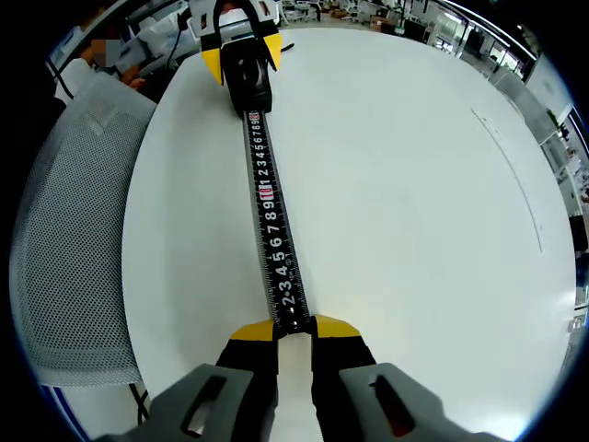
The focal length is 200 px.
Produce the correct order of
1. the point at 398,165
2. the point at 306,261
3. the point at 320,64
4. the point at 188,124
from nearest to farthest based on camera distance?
the point at 306,261
the point at 398,165
the point at 188,124
the point at 320,64

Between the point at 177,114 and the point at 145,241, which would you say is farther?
the point at 177,114

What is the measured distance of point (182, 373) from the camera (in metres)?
0.11

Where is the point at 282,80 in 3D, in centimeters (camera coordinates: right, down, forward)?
(-2.2, -20.7, 21.6)

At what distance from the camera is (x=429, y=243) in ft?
0.45

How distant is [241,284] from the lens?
5.31 inches

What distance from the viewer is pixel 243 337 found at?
7.8cm

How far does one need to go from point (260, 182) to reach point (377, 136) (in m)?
0.13

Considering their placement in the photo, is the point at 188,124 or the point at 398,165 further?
the point at 188,124

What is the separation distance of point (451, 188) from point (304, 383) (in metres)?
0.22

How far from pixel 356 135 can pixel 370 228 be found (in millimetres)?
98

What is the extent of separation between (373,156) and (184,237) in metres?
0.19

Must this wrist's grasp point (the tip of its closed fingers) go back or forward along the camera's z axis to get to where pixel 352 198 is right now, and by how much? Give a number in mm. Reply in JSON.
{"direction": "forward", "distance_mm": 27}

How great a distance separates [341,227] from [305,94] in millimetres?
176

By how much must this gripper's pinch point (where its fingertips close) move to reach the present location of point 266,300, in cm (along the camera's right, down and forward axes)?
(-2.6, -1.0, 0.5)

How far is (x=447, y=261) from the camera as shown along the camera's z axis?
131 millimetres

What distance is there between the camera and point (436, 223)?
0.14 metres

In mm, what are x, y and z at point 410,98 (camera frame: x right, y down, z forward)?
(165, -189, 201)

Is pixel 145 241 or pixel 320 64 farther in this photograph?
pixel 320 64

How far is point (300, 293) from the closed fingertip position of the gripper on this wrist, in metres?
0.02

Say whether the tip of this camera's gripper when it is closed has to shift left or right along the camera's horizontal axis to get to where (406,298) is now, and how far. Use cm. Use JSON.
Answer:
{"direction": "right", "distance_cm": 7.9}

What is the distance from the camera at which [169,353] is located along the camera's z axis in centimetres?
11.6

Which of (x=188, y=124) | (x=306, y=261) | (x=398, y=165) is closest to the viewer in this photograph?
(x=306, y=261)

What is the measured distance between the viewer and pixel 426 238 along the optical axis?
0.454ft

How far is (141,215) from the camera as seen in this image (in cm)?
16.0

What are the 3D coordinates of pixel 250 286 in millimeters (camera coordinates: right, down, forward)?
(-34, 43, 134)

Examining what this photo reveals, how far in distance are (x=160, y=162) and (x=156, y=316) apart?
171mm
